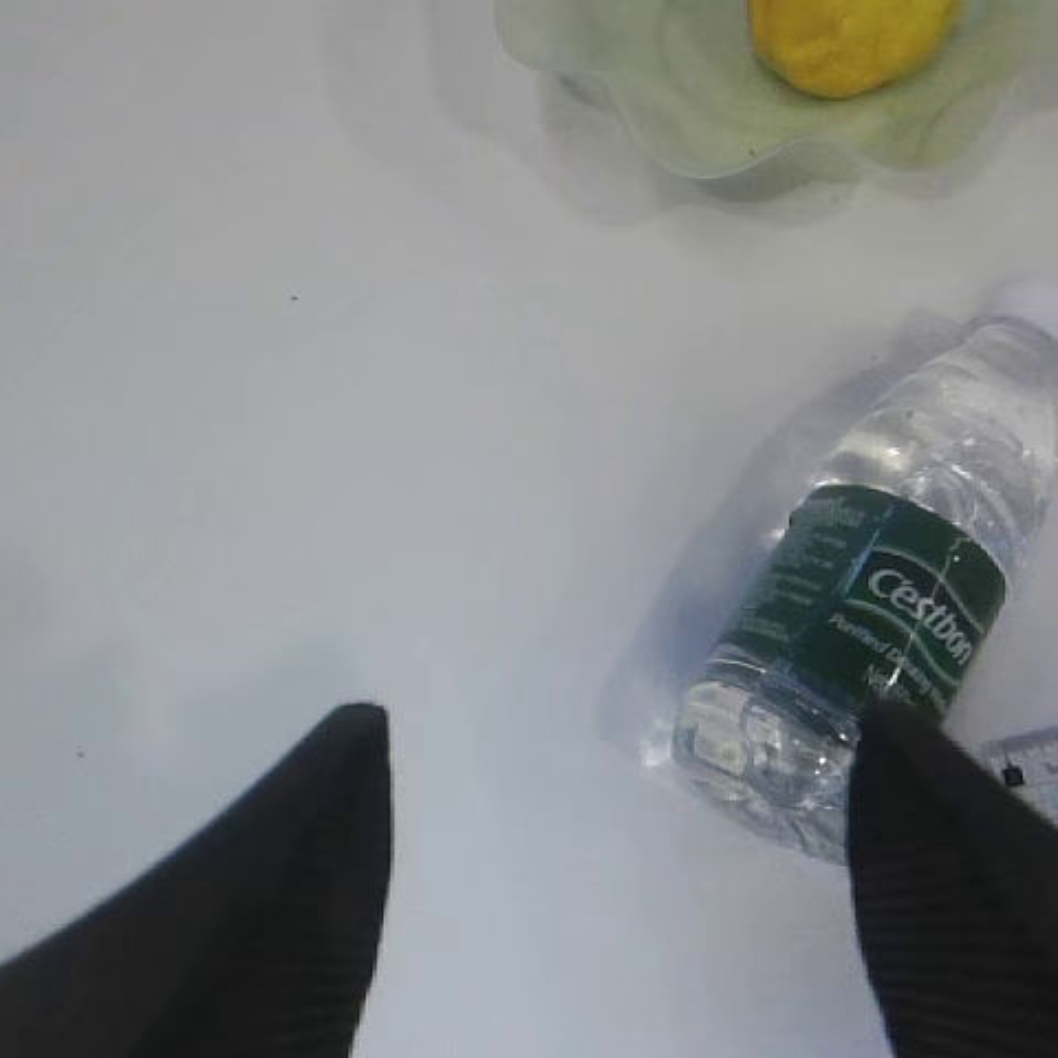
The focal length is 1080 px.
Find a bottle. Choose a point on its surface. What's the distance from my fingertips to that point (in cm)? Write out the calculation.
Where the fingertips would meet: pixel (621, 777), depth ≈ 12.0 cm
Bottle: pixel (876, 596), depth ≈ 27.1 cm
Ahead = object depth - fingertip depth = 27.1 - 12.0 = 15.1 cm
Right of the fingertips ≈ 6.6 cm
Down from the fingertips ≈ -0.6 cm
Distance = sqrt(ahead^2 + right^2 + down^2) = sqrt(15.1^2 + 6.6^2 + (-0.6)^2) = 16.5 cm
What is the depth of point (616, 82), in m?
0.384
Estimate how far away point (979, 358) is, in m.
0.314
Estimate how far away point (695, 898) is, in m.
0.299
